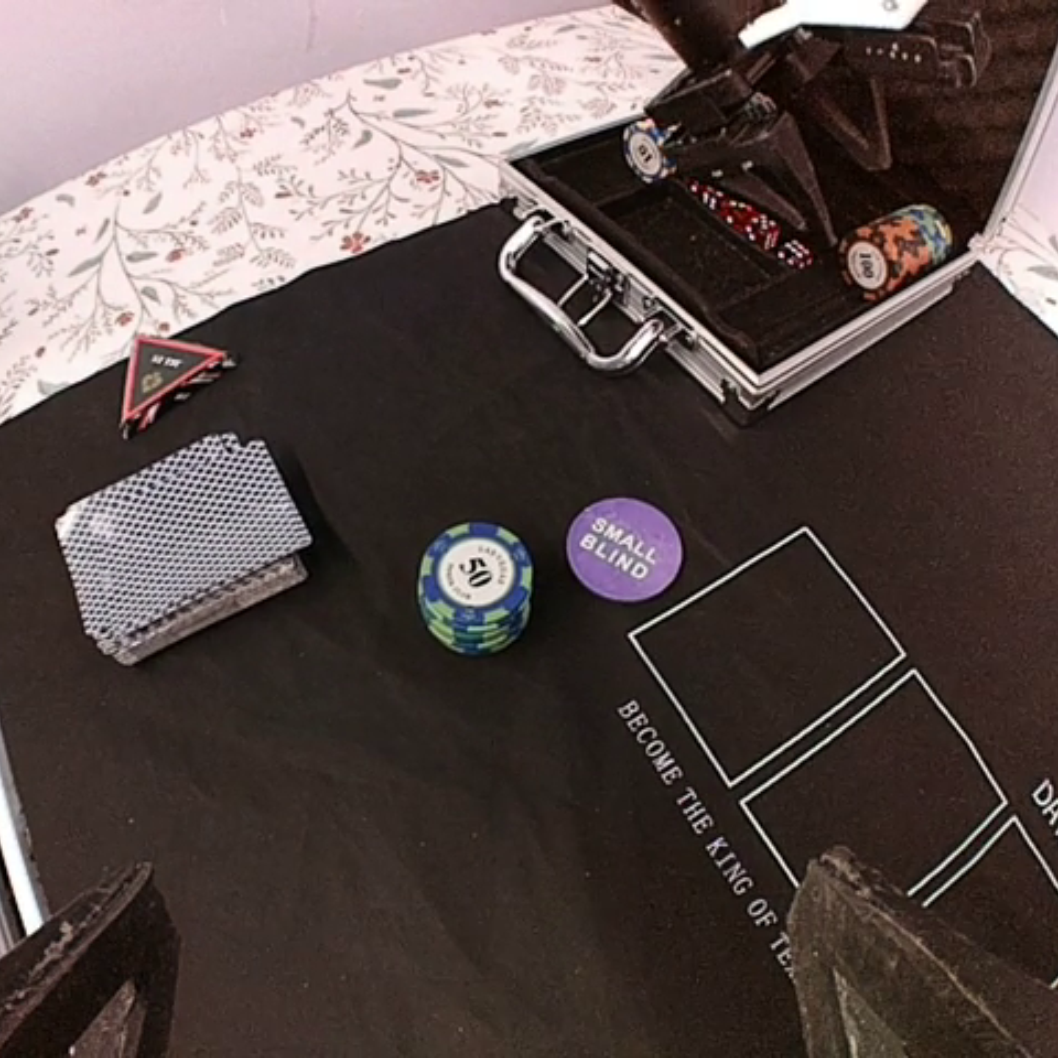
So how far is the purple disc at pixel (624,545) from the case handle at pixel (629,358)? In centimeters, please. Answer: 9.1 cm
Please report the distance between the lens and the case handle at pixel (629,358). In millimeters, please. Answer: 333 mm
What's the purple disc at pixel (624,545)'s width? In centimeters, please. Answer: 4.7 cm
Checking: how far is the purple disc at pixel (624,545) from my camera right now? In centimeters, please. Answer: 29.9 cm
